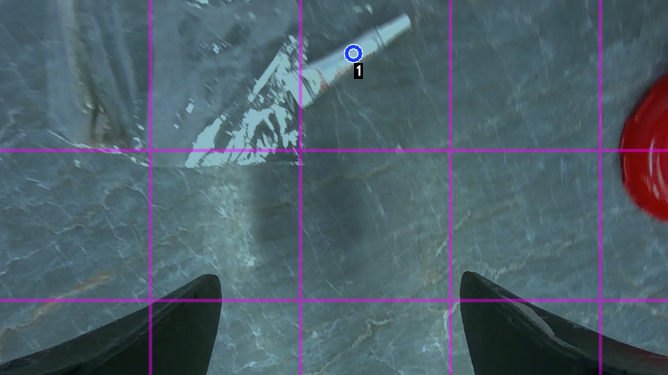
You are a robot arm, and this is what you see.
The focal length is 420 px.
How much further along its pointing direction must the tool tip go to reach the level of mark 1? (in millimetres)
124
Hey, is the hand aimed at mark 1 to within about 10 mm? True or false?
false
